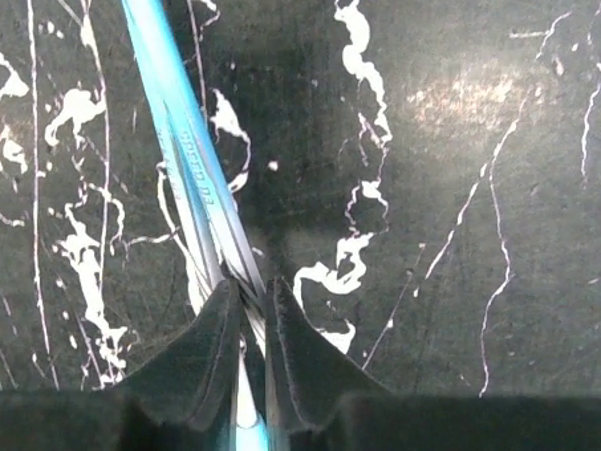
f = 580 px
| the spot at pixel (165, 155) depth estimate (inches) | 6 |
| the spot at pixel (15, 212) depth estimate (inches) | 7 |
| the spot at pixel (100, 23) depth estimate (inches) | 6 |
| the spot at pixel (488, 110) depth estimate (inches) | 6 |
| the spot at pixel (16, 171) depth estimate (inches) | 7 |
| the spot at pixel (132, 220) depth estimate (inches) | 7 |
